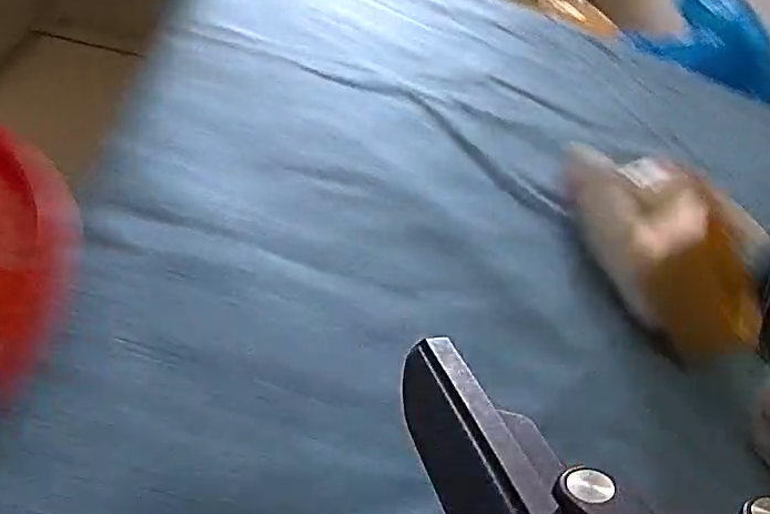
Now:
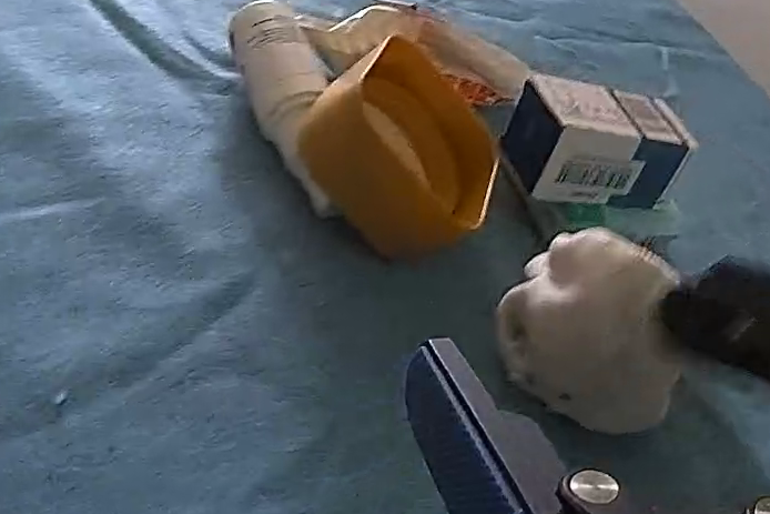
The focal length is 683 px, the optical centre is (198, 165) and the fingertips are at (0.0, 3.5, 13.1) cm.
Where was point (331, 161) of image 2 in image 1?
[667, 286]
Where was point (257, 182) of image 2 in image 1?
[596, 297]
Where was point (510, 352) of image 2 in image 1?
[765, 438]
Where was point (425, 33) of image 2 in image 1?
[700, 193]
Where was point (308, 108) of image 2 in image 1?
[643, 245]
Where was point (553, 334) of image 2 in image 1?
out of view
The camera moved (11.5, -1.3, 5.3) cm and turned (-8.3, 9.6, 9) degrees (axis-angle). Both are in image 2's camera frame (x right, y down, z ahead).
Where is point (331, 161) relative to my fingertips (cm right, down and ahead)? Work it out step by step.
Same point in image 1: (667, 286)
Lens distortion: too large to triangulate
Estimated depth ≈ 21.1 cm
Right of the camera = (x − centre x) × depth / focal length = (331 − 198) × 21.1 / 683 = 4.1 cm
Down from the camera = (y − centre y) × depth / focal length = (161 − 165) × 21.1 / 683 = -0.1 cm
Offset = (right, down, depth) − fingertips = (4.1, -0.1, 21.1) − (0.0, 3.5, 13.1) = (4.1, -3.6, 8.0) cm
If I closed now, would that point be between the fingertips? no
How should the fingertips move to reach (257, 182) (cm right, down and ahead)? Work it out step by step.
Same point in image 1: (596, 297)
Lens distortion: too large to triangulate
Estimated depth ≈ 24.3 cm
Right of the camera = (x − centre x) × depth / focal length = (257 − 198) × 24.3 / 683 = 2.1 cm
Down from the camera = (y − centre y) × depth / focal length = (182 − 165) × 24.3 / 683 = 0.6 cm
Offset = (right, down, depth) − fingertips = (2.1, 0.6, 24.3) − (0.0, 3.5, 13.1) = (2.1, -2.9, 11.2) cm
If I closed now, would that point be between the fingertips? no
